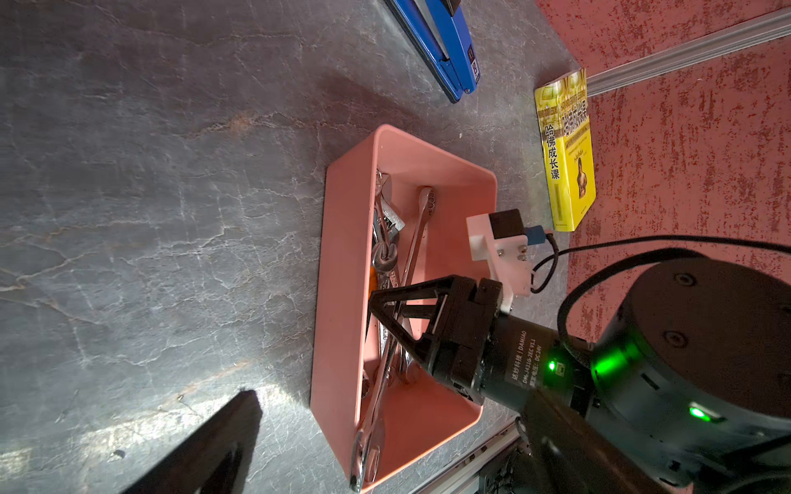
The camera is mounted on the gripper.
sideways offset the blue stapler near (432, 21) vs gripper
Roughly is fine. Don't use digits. Right forty-three millimetres
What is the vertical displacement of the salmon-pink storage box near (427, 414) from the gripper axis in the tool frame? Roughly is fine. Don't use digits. Down one hundred seventy-two millimetres
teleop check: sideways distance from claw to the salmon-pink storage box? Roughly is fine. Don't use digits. Right thirty-three millimetres
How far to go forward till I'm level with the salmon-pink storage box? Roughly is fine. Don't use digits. One hundred nine millimetres
